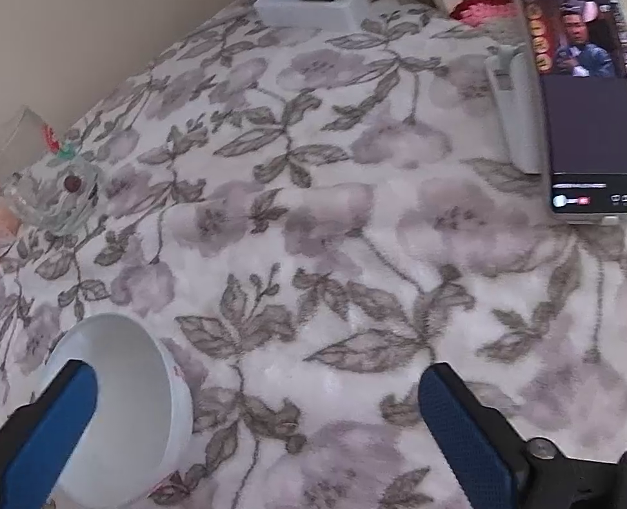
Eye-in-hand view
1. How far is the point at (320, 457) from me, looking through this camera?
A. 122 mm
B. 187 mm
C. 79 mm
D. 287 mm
B. 187 mm
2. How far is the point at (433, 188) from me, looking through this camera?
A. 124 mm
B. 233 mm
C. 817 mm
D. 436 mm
B. 233 mm
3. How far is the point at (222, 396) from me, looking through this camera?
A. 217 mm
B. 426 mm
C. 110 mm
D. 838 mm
A. 217 mm
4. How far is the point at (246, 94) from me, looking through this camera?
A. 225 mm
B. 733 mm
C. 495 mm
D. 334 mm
D. 334 mm
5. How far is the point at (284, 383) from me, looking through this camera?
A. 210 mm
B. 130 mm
A. 210 mm
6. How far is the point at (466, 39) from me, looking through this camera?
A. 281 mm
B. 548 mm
A. 281 mm
